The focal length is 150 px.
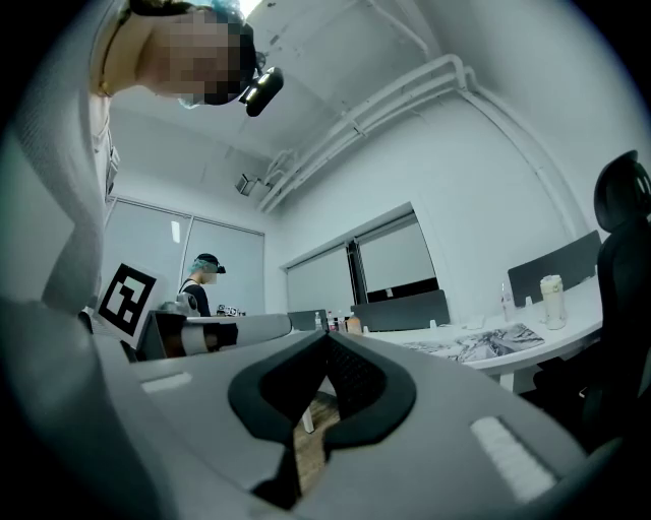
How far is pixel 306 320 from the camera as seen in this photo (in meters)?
1.76

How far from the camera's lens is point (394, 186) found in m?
1.32

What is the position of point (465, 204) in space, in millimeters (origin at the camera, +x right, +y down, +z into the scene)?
(1017, -391, 885)

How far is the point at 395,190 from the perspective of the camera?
1303 millimetres

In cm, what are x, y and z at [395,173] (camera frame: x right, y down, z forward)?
(65.1, -82.4, 132.5)

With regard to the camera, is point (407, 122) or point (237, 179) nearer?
point (407, 122)

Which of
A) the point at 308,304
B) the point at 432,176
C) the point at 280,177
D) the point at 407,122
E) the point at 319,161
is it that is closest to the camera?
the point at 432,176

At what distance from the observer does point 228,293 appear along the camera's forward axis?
184.8 centimetres

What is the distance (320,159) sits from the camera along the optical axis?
1.75 metres

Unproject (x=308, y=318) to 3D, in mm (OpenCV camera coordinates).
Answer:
(-239, 735, 1745)

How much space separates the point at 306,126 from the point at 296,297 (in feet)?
8.72

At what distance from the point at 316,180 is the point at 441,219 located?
183.2 centimetres

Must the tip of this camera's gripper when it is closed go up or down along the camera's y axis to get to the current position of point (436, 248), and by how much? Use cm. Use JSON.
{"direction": "up", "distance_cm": 11.8}

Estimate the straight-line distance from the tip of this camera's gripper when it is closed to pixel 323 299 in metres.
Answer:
1.86

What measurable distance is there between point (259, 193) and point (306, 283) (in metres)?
1.79

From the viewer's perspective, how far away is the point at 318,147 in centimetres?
159.5

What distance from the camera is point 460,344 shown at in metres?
0.49

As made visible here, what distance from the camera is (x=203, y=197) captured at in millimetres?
1901

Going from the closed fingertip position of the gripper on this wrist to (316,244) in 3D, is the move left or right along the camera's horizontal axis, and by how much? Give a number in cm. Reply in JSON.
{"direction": "left", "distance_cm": 14.4}

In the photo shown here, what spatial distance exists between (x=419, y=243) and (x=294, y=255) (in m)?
1.67

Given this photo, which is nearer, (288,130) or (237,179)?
(288,130)

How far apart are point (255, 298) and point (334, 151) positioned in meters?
2.27

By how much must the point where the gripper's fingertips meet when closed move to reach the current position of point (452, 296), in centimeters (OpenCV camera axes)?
(86.5, 22.0, 77.5)

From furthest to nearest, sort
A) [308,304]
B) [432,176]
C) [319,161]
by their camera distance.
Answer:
1. [308,304]
2. [319,161]
3. [432,176]

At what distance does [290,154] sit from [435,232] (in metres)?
2.04

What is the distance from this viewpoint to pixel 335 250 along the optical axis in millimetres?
1912
